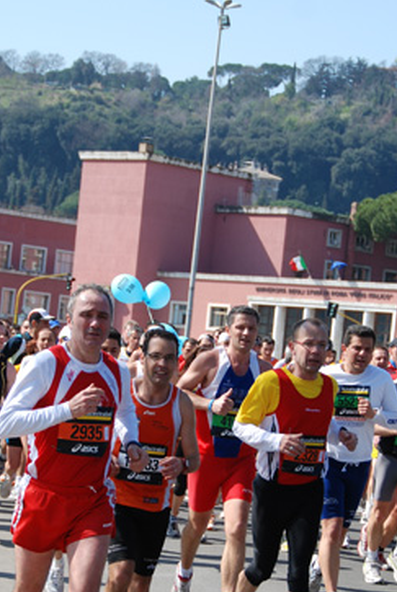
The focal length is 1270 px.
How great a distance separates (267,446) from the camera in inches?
281

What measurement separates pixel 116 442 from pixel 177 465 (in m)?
0.59

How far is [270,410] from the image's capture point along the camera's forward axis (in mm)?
7301

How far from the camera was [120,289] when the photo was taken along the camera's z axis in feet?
91.9

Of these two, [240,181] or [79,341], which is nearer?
[79,341]

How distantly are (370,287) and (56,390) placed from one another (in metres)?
57.6

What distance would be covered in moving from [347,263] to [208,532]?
65.2 m

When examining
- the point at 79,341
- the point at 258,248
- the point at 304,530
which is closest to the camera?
the point at 79,341

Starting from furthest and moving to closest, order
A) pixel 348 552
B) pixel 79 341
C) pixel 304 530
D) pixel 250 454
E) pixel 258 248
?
1. pixel 258 248
2. pixel 348 552
3. pixel 250 454
4. pixel 304 530
5. pixel 79 341

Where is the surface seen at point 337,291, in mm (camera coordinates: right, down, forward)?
(6933, -235, 63953)

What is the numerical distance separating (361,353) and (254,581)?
99.4 inches

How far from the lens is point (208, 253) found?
75454 millimetres

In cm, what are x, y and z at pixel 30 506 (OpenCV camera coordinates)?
(-76, 96, 572)

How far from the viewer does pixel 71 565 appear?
221 inches

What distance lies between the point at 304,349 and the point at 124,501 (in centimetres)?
136

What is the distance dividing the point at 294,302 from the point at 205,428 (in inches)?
2240

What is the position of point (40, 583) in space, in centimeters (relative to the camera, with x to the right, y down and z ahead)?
(-72, 132, 574)

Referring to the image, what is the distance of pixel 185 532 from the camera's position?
877cm

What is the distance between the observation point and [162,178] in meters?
73.5

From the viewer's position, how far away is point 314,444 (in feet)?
23.9

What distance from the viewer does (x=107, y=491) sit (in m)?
5.90

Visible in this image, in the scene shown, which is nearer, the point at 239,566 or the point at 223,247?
the point at 239,566
